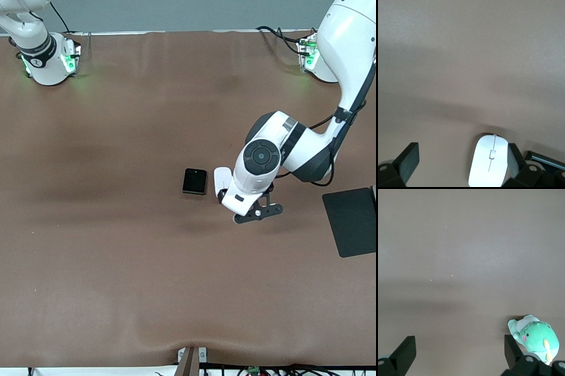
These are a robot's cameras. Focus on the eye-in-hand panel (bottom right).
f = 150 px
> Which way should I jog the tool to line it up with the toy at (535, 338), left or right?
right
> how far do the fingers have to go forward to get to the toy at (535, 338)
about 9.4 inches
